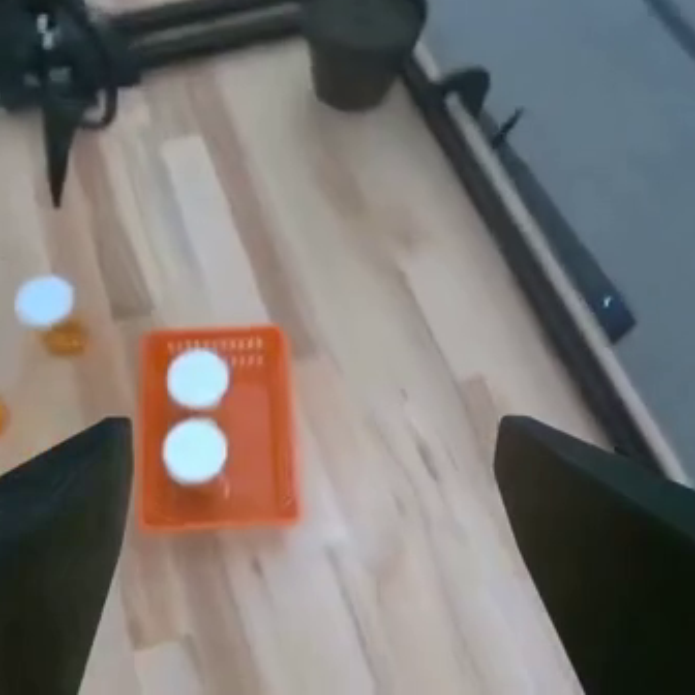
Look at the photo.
Please work out how wide the white cap at pixel (197, 443) is.
A) 2.3 cm B) 4.3 cm
B)
Depth reading at the white cap at pixel (197, 443)?
A) 28.8 cm B) 47.0 cm C) 76.7 cm
B)
Checking: how far is the orange basket from my camera right now?
A) 161.5 cm B) 51.7 cm C) 91.4 cm
B)
